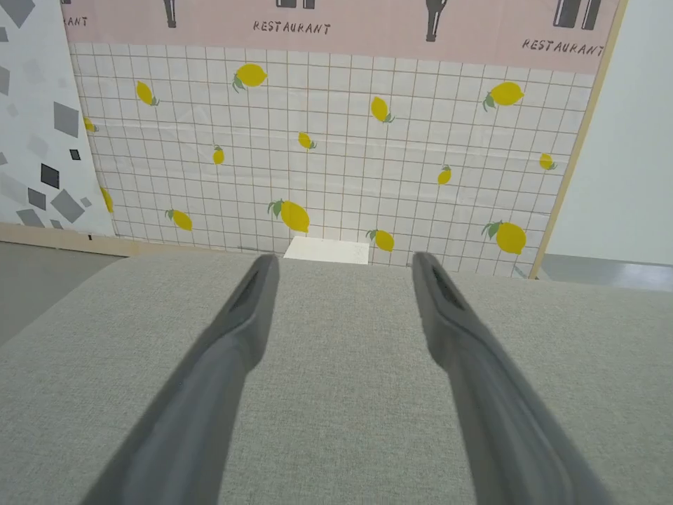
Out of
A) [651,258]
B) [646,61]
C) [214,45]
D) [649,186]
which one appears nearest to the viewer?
[214,45]

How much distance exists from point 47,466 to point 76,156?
991 mm

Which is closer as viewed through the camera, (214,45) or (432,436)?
(432,436)

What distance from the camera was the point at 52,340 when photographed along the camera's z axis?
1.027 ft

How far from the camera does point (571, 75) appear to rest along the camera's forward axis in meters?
0.714

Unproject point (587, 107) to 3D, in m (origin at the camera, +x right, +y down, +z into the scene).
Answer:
(0.561, -0.324, 0.738)

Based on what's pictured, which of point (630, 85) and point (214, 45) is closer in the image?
point (214, 45)

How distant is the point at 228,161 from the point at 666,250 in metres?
1.385

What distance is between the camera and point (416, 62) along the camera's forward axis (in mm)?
733

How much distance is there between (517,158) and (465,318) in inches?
34.00

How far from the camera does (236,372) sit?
74 mm

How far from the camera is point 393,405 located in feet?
0.834

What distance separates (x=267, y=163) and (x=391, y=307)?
641mm

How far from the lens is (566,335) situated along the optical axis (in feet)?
1.091

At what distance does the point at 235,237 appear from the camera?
3.293 ft

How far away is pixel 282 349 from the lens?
0.299 m

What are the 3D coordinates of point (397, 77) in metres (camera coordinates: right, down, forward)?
(0.138, -0.396, 0.751)

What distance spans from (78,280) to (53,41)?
63.8 centimetres

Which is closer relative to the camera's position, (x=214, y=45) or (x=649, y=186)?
(x=214, y=45)

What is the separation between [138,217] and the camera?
100.7 cm

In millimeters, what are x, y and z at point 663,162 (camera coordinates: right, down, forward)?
(946, -260, 949)

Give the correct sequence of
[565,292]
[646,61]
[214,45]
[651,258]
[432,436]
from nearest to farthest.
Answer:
1. [432,436]
2. [565,292]
3. [214,45]
4. [646,61]
5. [651,258]
